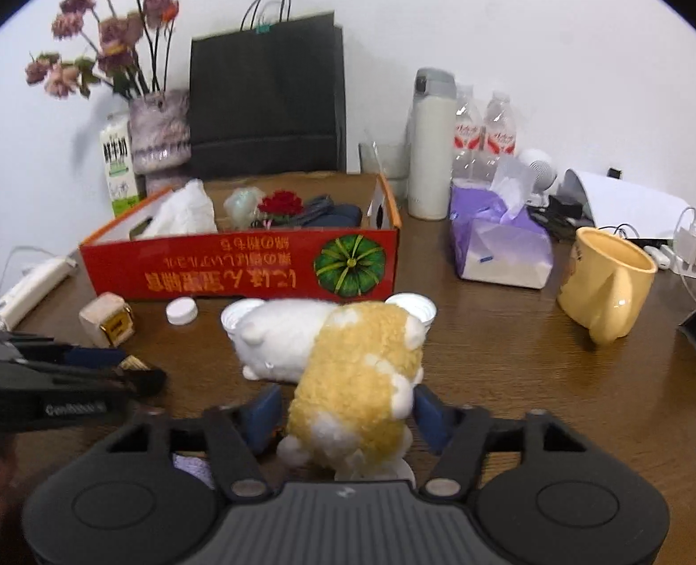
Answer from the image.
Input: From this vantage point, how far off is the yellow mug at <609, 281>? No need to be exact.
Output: ~0.22 m
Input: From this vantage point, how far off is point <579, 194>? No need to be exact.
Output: ~0.50 m
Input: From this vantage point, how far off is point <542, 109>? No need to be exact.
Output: ~0.48 m
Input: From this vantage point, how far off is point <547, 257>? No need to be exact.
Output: ~0.29 m
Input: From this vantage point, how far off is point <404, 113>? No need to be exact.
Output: ~0.53 m
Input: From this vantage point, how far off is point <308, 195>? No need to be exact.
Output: ~0.46 m
